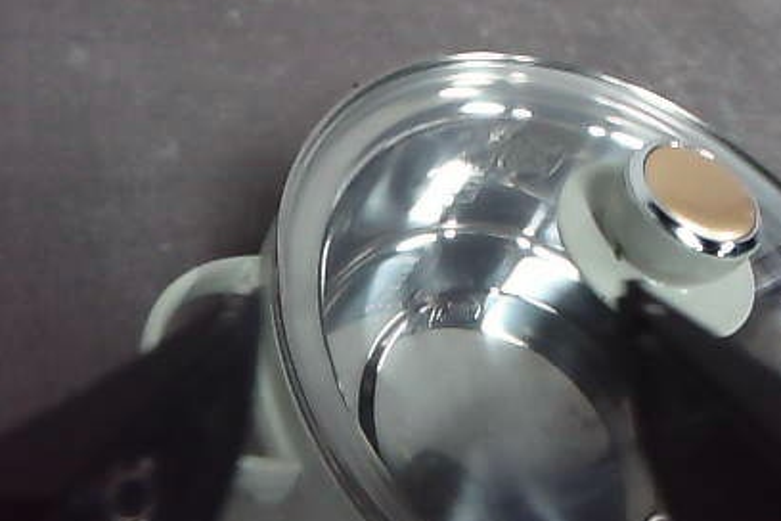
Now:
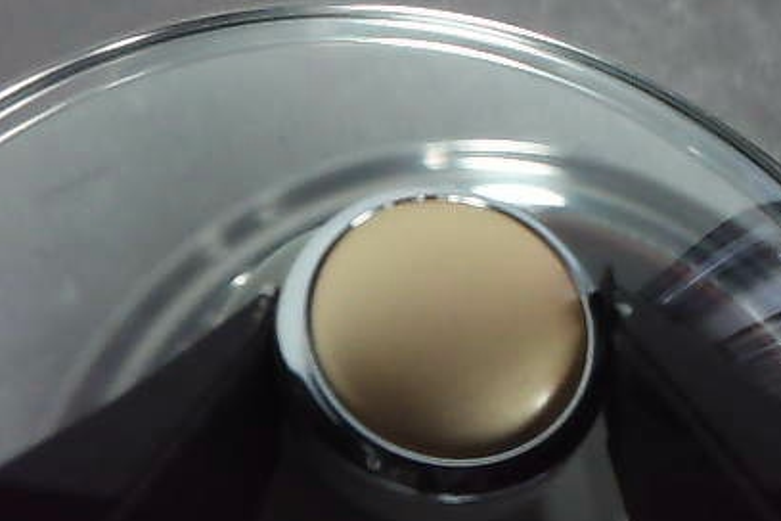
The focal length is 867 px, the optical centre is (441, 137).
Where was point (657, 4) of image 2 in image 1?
[657, 76]
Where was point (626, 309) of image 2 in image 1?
on the gripper
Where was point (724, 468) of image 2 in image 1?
on the gripper
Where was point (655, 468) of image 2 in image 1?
on the gripper
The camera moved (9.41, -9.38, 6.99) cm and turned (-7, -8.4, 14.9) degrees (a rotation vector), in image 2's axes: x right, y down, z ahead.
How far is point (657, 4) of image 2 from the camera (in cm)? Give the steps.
Same point in image 1: (657, 76)
Lens distortion: small
With the camera's turn undone = (657, 76) rotated by (7, 8.4, -14.9) degrees = (764, -111)
Parallax in y = -111 - 4 = -115 px
Pixels from centre = -111 - 137 = -248 px
Depth = (focal length * move down - pixels from centre * move ahead) / parallax = (867 * (-9.38) - (-248) * 6.99) / (-115) = (-8132.46 - (-1733.52)) / (-115) = -6398.94 / (-115) = 55.6 cm
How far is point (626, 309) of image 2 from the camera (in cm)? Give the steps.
Same point in image 1: it moves with the camera, so can't triangulate
Depth by eye ~ 11.9 cm
